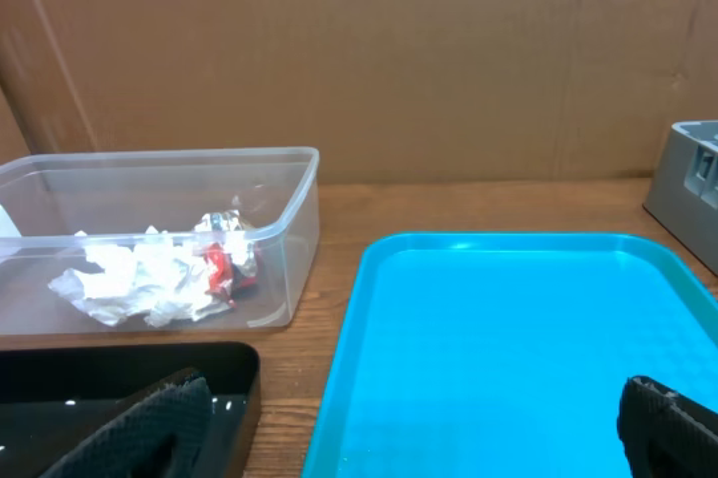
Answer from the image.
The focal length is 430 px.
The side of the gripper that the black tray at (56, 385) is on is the left.
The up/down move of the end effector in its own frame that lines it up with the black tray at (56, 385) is 5.7 in down.
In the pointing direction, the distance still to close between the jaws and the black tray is 5.8 in.
